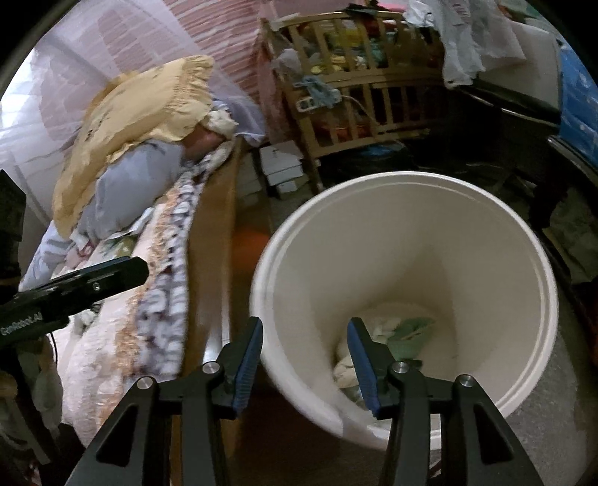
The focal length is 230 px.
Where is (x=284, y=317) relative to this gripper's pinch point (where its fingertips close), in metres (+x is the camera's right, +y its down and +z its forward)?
(-0.015, 0.010, 0.071)

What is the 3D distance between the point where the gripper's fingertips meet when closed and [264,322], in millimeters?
49

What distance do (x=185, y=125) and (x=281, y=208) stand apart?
718 millimetres

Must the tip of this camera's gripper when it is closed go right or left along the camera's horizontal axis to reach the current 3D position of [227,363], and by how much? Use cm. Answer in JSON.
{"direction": "left", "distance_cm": 2.9}

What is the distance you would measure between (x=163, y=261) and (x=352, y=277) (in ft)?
0.846

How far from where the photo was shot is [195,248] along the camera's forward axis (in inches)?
10.32

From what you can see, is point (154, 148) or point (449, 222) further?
point (154, 148)

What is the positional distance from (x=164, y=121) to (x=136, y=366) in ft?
1.416

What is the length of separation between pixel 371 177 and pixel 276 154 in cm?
96.1

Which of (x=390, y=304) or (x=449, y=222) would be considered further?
(x=390, y=304)

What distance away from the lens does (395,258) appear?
318 mm

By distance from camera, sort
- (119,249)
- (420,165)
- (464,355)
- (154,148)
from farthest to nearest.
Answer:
(420,165) > (154,148) > (119,249) > (464,355)

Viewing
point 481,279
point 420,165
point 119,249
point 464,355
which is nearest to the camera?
point 481,279

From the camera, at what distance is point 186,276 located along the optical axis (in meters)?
0.212

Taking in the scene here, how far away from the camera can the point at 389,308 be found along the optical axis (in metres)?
0.361

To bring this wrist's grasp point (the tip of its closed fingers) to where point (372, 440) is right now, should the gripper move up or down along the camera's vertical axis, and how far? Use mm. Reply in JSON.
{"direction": "down", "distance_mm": 58}

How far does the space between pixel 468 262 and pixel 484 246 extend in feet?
0.141

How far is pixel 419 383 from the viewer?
0.212 ft

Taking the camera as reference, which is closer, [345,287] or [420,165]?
[345,287]

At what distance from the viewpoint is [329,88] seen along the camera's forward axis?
2.184 feet

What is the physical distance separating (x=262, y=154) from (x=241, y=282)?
1.091 meters

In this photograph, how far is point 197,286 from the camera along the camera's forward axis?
0.215 metres

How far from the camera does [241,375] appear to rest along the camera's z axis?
0.245ft

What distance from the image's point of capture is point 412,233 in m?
0.280

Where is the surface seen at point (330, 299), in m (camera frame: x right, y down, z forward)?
(0.041, 0.047, 0.314)

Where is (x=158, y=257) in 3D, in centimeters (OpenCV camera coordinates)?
(-18.4, -1.0, 25.9)

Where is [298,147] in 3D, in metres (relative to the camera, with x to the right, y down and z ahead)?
(-0.014, -0.598, 1.069)
